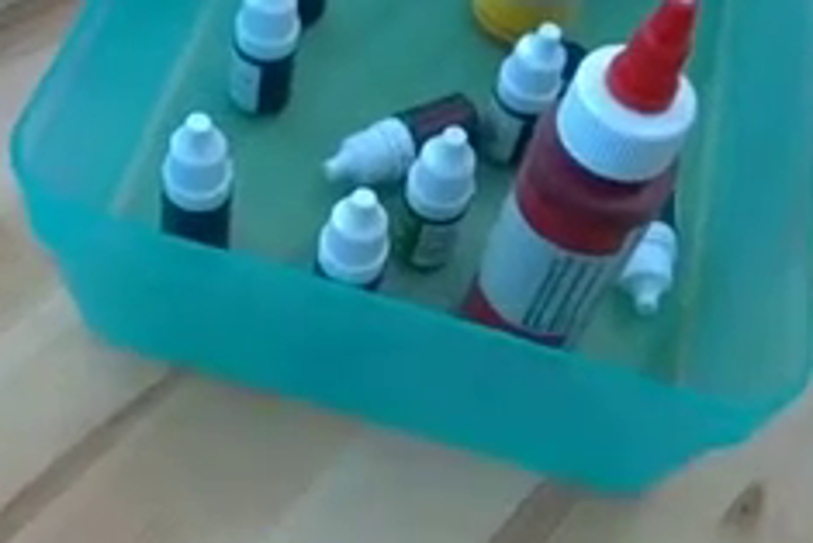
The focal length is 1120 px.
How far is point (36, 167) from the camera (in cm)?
25.7
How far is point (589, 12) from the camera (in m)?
0.387
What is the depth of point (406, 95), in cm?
35.7
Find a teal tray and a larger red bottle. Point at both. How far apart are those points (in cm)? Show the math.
Teal tray: pixel (596, 413), depth: about 25.9 cm
Larger red bottle: pixel (596, 174), depth: about 24.5 cm
Gap in the image plane: about 5.2 cm
Depth gap = 25.9 - 24.5 = 1.4 cm
Straight-line distance = sqrt(gap in the image plane^2 + depth gap^2) = sqrt(5.2^2 + 1.4^2) = 5.4 cm
